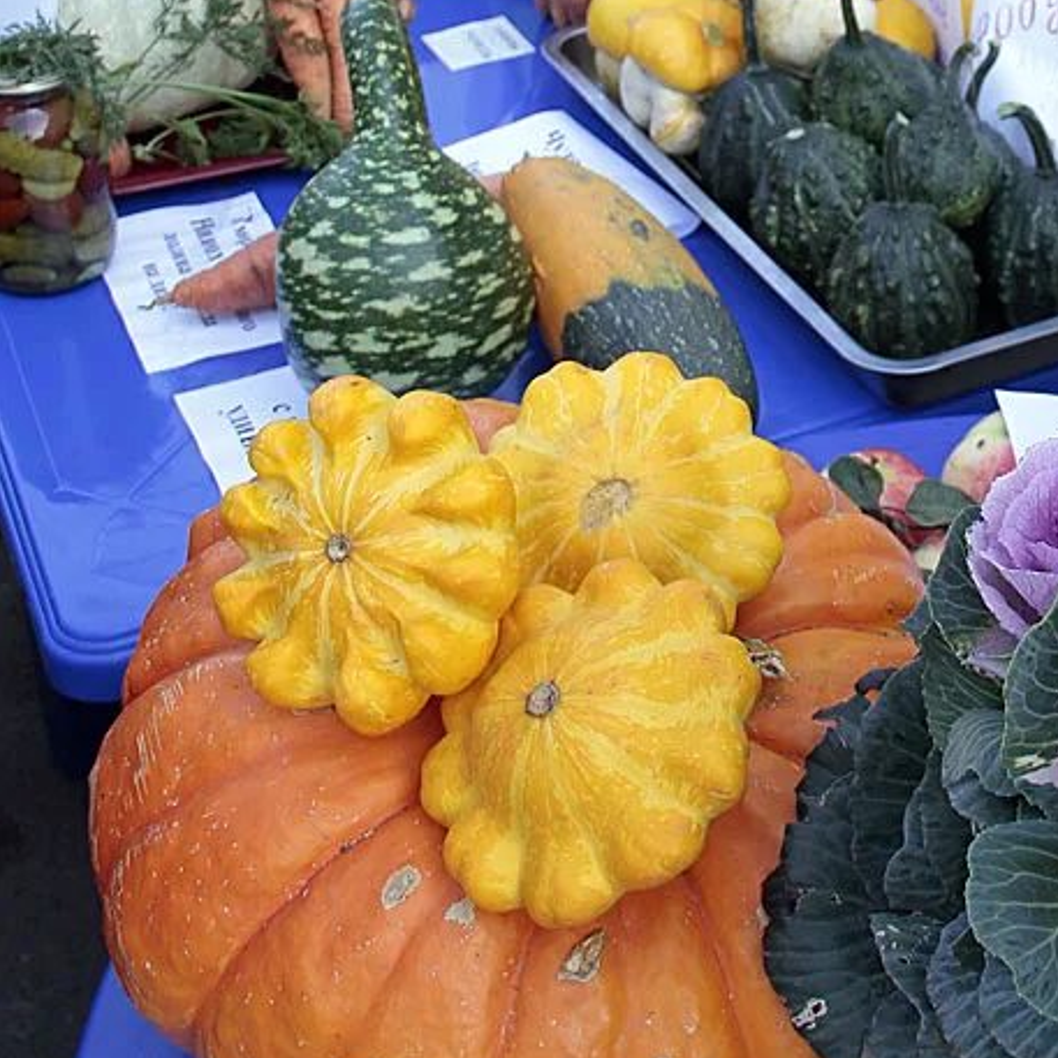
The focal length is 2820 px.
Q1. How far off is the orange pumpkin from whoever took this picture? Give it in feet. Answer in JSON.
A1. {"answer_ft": 4.1}

